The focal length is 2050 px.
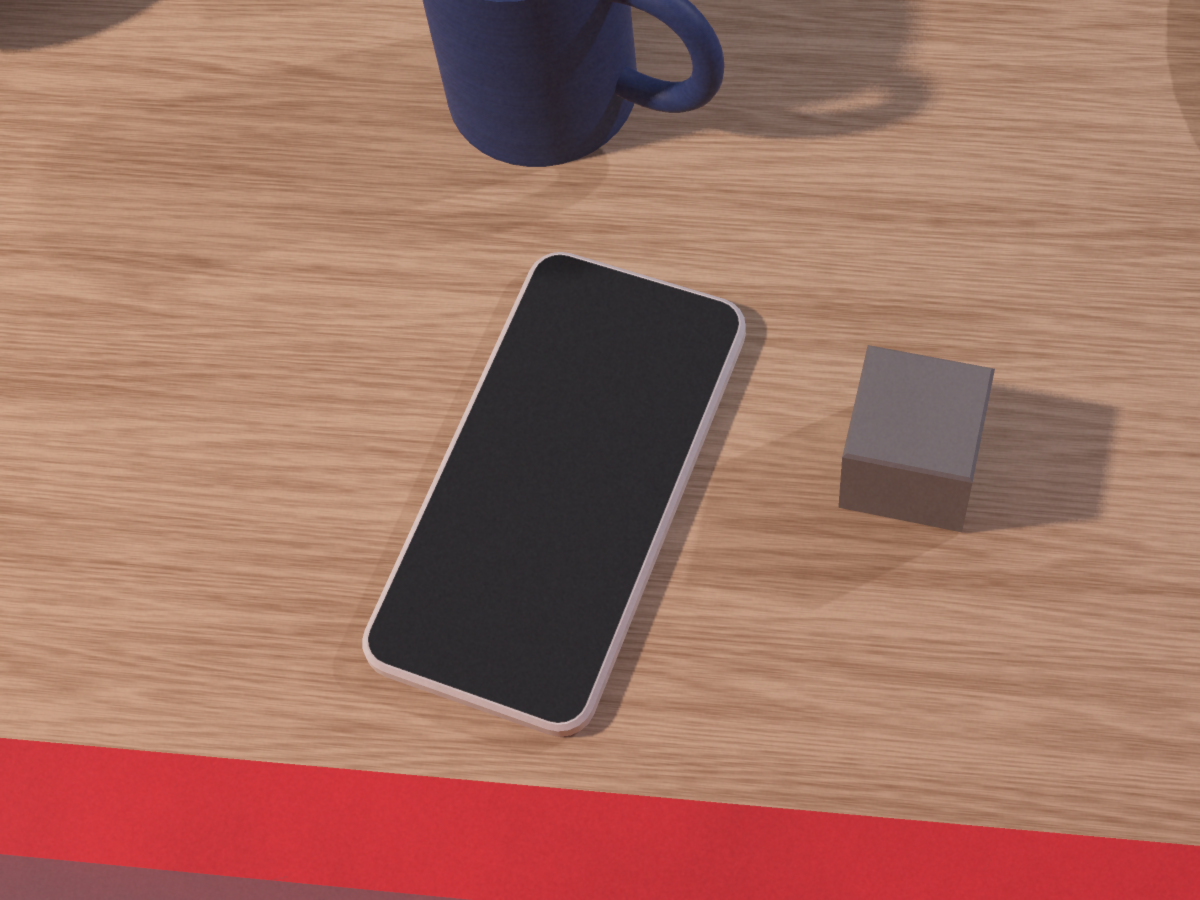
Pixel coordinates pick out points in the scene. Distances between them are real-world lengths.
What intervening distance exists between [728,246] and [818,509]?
0.319ft

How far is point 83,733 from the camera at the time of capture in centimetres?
60.7

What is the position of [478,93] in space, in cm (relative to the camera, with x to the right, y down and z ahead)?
(-3.9, -11.3, 65.1)

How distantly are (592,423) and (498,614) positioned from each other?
68mm

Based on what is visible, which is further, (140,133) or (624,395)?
(140,133)

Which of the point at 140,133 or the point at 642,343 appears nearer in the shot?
the point at 642,343

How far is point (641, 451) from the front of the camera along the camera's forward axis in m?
0.624

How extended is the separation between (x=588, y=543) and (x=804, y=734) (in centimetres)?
8.5

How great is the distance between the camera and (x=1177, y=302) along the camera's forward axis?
2.105ft

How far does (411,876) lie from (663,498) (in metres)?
0.288

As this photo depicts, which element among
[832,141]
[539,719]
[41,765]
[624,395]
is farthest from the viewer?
[832,141]

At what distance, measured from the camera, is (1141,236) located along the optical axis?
653mm

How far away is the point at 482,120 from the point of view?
0.666 metres

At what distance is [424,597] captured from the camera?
60.9 centimetres

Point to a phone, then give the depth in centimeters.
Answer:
[556, 494], 62.0 centimeters

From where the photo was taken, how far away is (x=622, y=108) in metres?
0.678

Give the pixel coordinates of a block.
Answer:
[914, 438]

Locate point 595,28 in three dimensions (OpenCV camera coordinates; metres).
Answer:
(-0.001, -0.130, 0.629)

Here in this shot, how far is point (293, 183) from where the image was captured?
27.00 inches
